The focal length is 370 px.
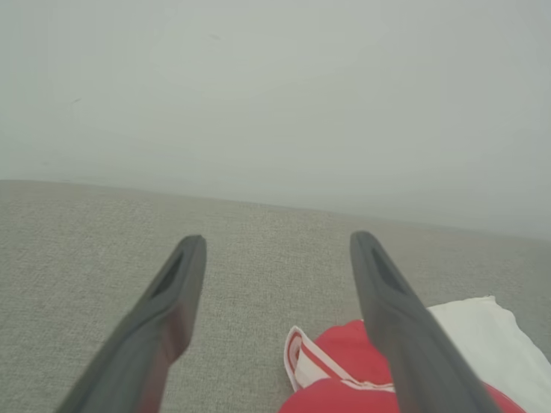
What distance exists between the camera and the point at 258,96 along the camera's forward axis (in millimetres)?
551

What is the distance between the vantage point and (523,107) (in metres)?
0.54

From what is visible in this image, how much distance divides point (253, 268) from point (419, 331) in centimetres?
26.6

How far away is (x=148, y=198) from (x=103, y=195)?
0.164ft

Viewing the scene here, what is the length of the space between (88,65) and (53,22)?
0.221 ft

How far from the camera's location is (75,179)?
632 mm

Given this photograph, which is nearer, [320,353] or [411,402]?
[411,402]

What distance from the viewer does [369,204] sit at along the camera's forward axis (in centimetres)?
62.9

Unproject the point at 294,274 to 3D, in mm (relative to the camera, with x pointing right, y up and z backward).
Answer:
(17, -61, -326)

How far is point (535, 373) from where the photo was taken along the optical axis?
25.7 cm

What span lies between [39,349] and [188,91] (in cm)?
41.1

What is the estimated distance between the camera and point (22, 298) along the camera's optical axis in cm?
27.2

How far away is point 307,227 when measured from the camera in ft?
1.34

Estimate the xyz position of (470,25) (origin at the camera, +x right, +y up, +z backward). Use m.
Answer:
(0.269, 0.251, -0.491)

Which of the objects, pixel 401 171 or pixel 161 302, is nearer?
pixel 161 302

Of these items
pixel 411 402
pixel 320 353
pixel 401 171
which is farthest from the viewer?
pixel 401 171

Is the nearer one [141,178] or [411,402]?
[411,402]

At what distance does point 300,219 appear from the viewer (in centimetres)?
42.3

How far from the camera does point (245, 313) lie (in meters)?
0.28

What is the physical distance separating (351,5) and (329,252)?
0.34 m

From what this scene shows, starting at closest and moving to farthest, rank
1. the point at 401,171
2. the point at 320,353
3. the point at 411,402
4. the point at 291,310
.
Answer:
the point at 411,402 < the point at 320,353 < the point at 291,310 < the point at 401,171

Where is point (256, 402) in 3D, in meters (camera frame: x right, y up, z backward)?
(-0.012, -0.119, -0.219)

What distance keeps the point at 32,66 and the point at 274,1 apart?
362mm
